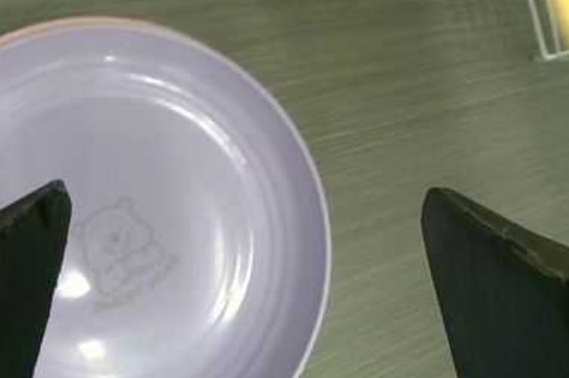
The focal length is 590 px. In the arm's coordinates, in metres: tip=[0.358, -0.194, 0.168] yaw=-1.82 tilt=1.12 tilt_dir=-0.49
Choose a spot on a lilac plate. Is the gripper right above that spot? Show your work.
Lilac plate: at (194, 287)
Spot straight below the gripper: (116, 214)
Error right in the image ≈ 0.038 m
Error up in the image ≈ -0.034 m
Image right, in the arm's axes = (cos(yaw), sin(yaw)) = (cos(-1.82), sin(-1.82)) = (-0.247, -0.969)
Image up, in the arm's axes = (-sin(yaw), cos(yaw)) = (0.969, -0.247)
Move = error right · image right + error up · image up = 0.038 · (-0.247, -0.969) + (-0.034) · (0.969, -0.247) = (-0.042, -0.028) m
New position = tip + move = (0.358, -0.194) + (-0.042, -0.028) = (0.316, -0.222) m
Length of the move = √((-0.042)² + (-0.028)²) = 0.050 m
Lined up (within 0.02 m)? 0.050 ≥ 0.02, so no
